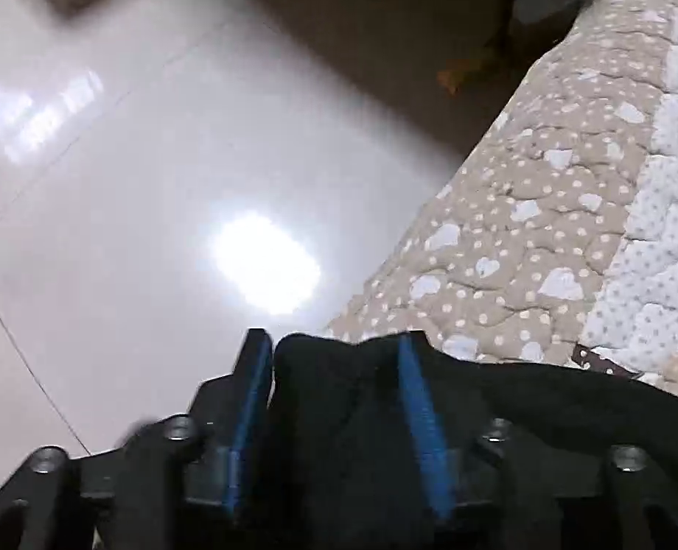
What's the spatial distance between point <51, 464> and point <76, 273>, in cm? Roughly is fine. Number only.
53

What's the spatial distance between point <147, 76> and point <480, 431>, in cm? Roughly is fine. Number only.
69

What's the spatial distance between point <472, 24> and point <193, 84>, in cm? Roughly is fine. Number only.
44

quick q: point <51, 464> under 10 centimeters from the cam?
Yes

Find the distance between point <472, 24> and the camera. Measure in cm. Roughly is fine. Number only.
62

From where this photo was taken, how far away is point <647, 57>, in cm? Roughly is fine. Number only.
17

